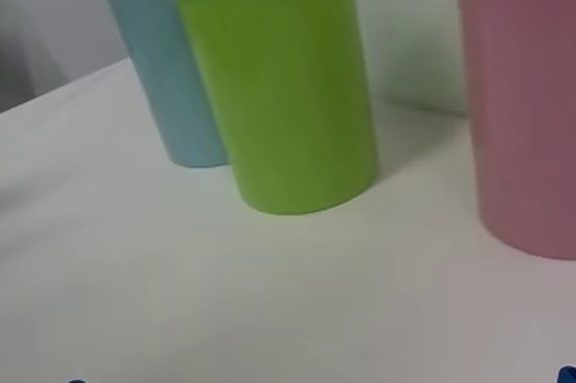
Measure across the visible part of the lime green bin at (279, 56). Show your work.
True span ≈ 14.4 cm
Opposite edges: (209, 100), (361, 55)
Span in pixels = √((361 - 209)² + (100 - 55)²) = 159 px
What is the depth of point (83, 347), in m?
0.501
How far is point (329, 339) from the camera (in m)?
0.455
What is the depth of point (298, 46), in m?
0.514
